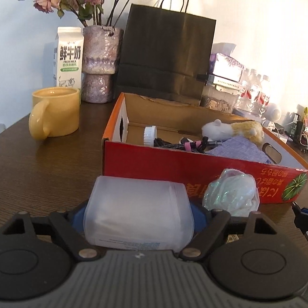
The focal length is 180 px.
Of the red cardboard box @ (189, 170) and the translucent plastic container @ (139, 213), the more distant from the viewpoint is the red cardboard box.
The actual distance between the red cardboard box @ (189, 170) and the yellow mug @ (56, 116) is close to 235 mm.
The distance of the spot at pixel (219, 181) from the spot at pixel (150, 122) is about 247 mm.
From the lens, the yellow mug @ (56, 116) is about 265 mm away.
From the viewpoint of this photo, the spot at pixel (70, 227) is 72 mm away.
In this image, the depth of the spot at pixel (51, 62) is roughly 508 mm.
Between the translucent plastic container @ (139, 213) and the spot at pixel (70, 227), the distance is 54 mm.
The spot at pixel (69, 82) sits 414 mm from the camera.
